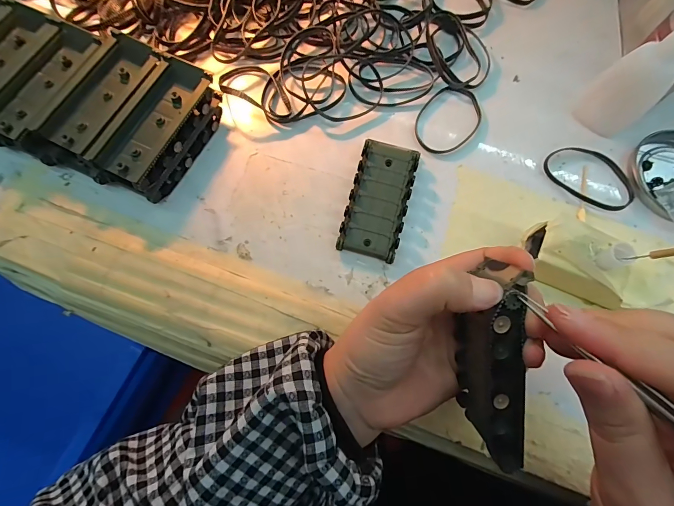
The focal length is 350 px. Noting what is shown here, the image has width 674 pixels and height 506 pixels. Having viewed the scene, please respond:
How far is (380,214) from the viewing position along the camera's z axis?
0.250 metres

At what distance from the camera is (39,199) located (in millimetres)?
260

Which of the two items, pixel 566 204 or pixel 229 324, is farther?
pixel 566 204

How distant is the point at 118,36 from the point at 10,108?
0.305ft

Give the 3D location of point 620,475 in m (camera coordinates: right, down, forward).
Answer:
(0.101, 0.079, 0.121)

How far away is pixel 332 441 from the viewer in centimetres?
16.5

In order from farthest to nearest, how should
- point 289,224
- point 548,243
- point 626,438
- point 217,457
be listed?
point 289,224 → point 548,243 → point 217,457 → point 626,438

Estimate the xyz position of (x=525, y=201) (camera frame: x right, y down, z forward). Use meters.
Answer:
(0.147, -0.040, 0.269)

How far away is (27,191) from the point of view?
0.262 meters

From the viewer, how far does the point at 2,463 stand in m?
0.779

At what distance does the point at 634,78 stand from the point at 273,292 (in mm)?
302

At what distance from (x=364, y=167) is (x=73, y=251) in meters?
0.213

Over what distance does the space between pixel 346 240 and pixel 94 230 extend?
18.1cm

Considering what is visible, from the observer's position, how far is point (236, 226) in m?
0.259

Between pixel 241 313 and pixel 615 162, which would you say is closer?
pixel 241 313

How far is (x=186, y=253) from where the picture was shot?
24.7 cm

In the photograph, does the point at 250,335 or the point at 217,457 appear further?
the point at 250,335

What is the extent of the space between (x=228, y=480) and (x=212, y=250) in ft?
0.475

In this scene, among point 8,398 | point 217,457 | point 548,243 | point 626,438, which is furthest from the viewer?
point 8,398

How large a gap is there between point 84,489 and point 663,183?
45.6 cm

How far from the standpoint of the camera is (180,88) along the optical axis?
0.852 feet

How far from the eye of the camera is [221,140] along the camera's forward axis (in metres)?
0.280

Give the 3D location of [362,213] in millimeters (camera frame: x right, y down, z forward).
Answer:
(19, -29, 250)
